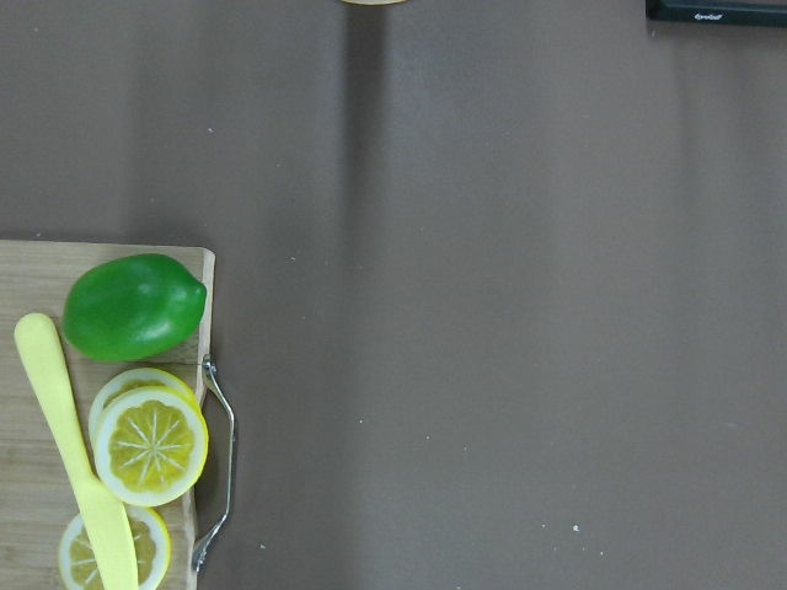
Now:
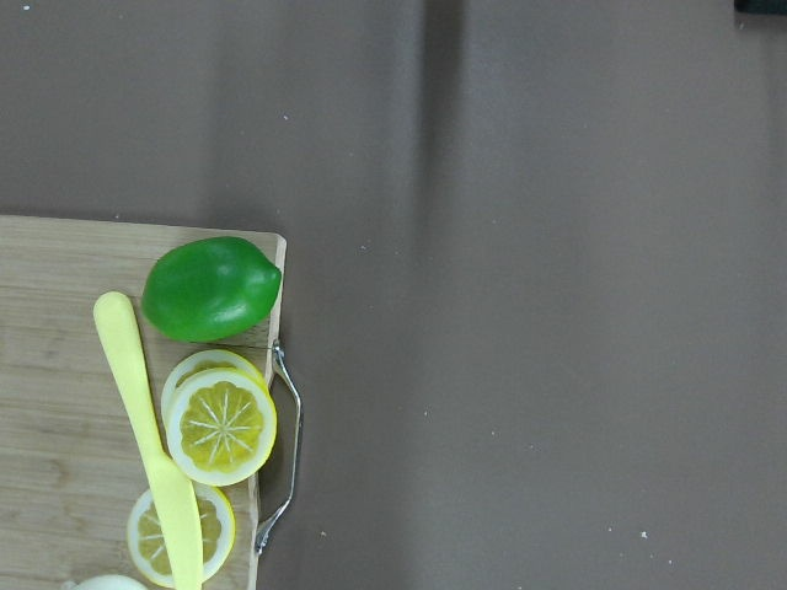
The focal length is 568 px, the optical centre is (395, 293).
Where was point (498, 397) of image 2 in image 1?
[432, 402]
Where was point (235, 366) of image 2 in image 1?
[164, 384]
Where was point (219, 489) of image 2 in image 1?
[152, 510]
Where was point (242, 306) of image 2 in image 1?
[166, 324]
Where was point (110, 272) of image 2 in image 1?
[30, 292]
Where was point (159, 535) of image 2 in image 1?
[91, 559]
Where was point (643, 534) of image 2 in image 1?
[575, 527]
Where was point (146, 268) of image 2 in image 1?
[67, 288]
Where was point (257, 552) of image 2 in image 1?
[194, 570]
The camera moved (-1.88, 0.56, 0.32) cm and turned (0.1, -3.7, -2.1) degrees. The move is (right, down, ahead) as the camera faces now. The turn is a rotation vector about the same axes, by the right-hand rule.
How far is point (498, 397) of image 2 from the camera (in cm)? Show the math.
Match in image 1: (432, 402)
Lens distortion: small
Without the rotation = (432, 402) rotated by (-0.1, 3.7, 2.1) degrees = (465, 406)
Parallax in x = 465 - 498 = -33 px
Pixels from centre = 465 - 395 = 70 px
Depth = (focal length · move right - pixels from centre · move ahead) / parallax = (568 · (-1.88) - 70 · 0.32) / (-33) = (-1067.84 - 22.4) / (-33) = -1090.24 / (-33) = 33.0 cm
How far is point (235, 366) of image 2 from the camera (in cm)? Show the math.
Match in image 1: (164, 384)
Lens distortion: small
Without the rotation = (164, 384) rotated by (-0.1, 3.7, 2.1) degrees = (203, 375)
Parallax in x = 203 - 235 = -32 px
Pixels from centre = 203 - 395 = -192 px
Depth = (focal length · move right - pixels from centre · move ahead) / parallax = (568 · (-1.88) - (-192) · 0.32) / (-32) = (-1067.84 - (-61.44)) / (-32) = -1006.4 / (-32) = 31.4 cm
